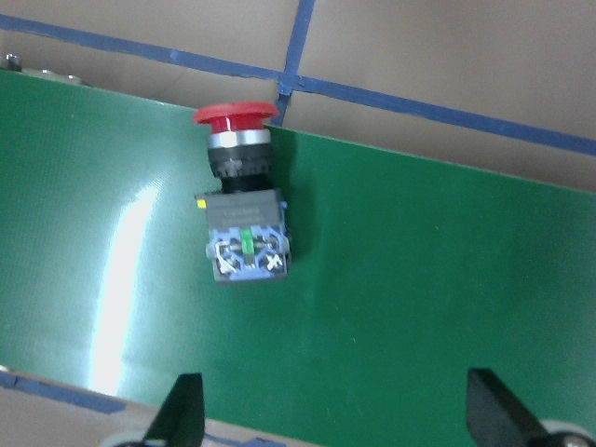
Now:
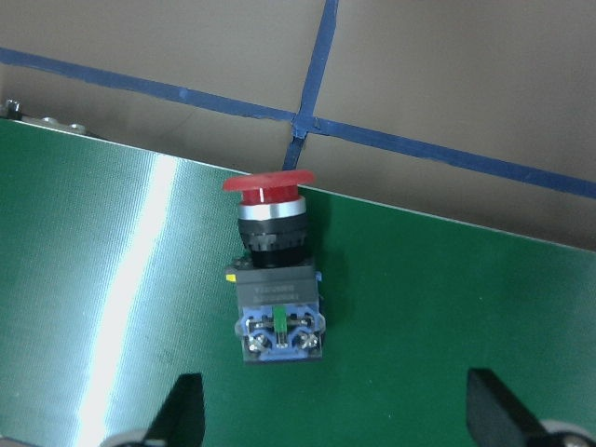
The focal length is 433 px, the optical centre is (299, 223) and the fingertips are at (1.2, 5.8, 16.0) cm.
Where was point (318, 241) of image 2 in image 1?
[285, 176]
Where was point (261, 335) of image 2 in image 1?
[230, 257]
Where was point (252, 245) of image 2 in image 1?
[221, 172]
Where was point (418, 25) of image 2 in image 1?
out of view
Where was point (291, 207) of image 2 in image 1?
[256, 135]
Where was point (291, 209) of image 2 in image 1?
[256, 137]
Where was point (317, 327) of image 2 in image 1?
[281, 248]
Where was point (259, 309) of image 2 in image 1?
[227, 232]
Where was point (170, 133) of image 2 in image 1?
[163, 93]
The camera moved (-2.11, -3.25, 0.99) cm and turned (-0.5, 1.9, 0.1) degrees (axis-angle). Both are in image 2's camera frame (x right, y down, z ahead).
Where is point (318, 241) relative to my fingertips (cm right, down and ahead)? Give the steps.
Match in image 1: (285, 176)
Lens distortion: small
Corrected for the turn = (285, 176) rotated by (0.5, -1.9, -0.1) degrees = (270, 172)
Parallax in y = 172 - 241 = -69 px
Pixels from centre = 172 - 223 = -51 px
Depth = (focal length * move down - pixels from centre * move ahead) / parallax = (433 * (-3.25) - (-51) * 0.99) / (-69) = (-1407.25 - (-50.49)) / (-69) = -1356.76 / (-69) = 19.7 cm
Right of the camera = (x - centre x) * depth / focal length = (318 - 299) * 19.7 / 433 = 0.9 cm
Down from the camera = (y - centre y) * depth / focal length = (241 - 223) * 19.7 / 433 = 0.8 cm
From the fingertips = (right, down, depth) - fingertips = (0.9, 0.8, 19.7) - (1.2, 5.8, 16.0) = (-0.3, -5.0, 3.7) cm
Is that point where the fingertips would close? no
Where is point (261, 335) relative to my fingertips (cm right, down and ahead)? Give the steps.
Match in image 1: (230, 257)
Lens distortion: small
Corrected for the turn = (230, 257) rotated by (0.5, -1.9, -0.1) degrees = (215, 254)
Parallax in y = 254 - 335 = -81 px
Pixels from centre = 254 - 223 = 31 px
Depth = (focal length * move down - pixels from centre * move ahead) / parallax = (433 * (-3.25) - 31 * 0.99) / (-81) = (-1407.25 - 30.69) / (-81) = -1437.94 / (-81) = 17.8 cm
Right of the camera = (x - centre x) * depth / focal length = (261 - 299) * 17.8 / 433 = -1.6 cm
Down from the camera = (y - centre y) * depth / focal length = (335 - 223) * 17.8 / 433 = 4.6 cm
From the fingertips = (right, down, depth) - fingertips = (-1.6, 4.6, 17.8) - (1.2, 5.8, 16.0) = (-2.8, -1.2, 1.8) cm
Is that point where the fingertips would close? no
